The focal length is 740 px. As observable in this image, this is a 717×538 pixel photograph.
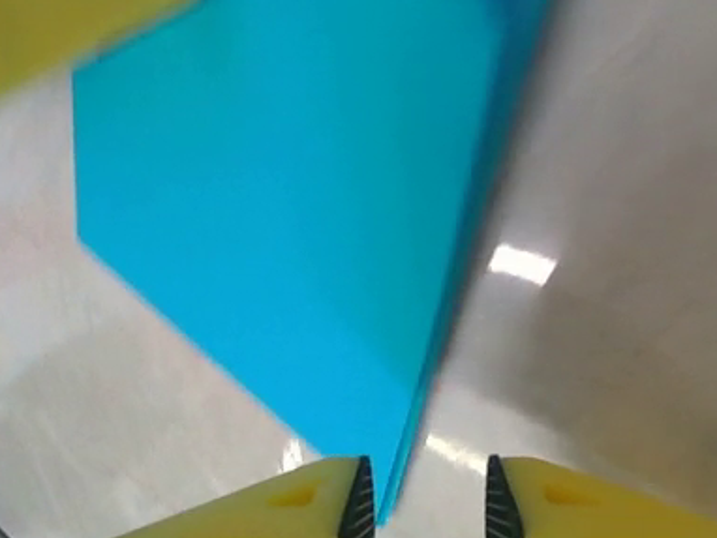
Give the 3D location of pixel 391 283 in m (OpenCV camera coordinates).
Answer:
(0.005, 0.002, 0.108)

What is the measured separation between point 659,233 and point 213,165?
77mm

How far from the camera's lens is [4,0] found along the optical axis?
87 millimetres

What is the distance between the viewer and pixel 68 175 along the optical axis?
167 millimetres

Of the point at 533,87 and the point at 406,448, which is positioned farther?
the point at 406,448

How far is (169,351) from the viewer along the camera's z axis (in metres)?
0.164

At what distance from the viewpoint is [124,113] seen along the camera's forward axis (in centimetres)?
14.1

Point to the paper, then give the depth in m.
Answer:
(314, 139), 0.108 m

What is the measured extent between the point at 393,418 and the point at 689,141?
0.217ft

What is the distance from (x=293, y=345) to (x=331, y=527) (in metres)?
0.059

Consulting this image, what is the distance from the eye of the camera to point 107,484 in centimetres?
21.8

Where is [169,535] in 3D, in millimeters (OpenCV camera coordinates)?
(-18, 25, 74)

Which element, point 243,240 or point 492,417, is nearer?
point 492,417

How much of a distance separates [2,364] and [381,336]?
0.176 meters

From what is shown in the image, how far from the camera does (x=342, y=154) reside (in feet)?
0.344

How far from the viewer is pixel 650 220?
7.8 centimetres

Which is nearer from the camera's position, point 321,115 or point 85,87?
point 321,115

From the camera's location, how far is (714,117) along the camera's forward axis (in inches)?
2.72
